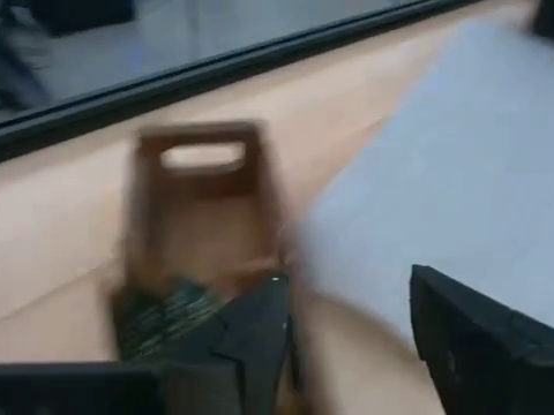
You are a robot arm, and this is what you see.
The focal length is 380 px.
In camera coordinates, the surface at 157,45 has a depth of 79 inches.
Seen from the camera, of the surface at 351,108 and the surface at 188,44 the further one is the surface at 188,44.
The 3D distance between the surface at 9,193 and the surface at 308,96 comes to 9 inches.
